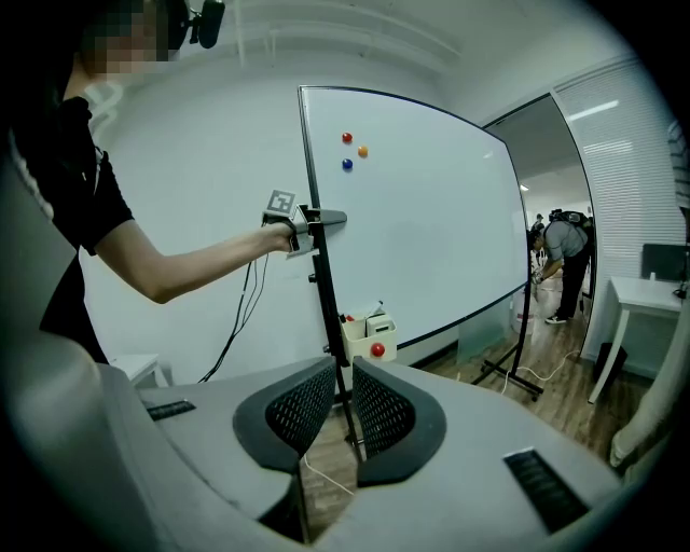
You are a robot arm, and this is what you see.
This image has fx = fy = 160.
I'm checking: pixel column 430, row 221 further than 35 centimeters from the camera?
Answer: yes
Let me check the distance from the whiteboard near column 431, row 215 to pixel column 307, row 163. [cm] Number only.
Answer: 39
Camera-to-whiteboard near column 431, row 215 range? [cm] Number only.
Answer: 46
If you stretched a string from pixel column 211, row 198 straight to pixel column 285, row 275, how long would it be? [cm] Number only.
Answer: 68
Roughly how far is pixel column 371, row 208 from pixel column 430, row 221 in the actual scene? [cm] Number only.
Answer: 20
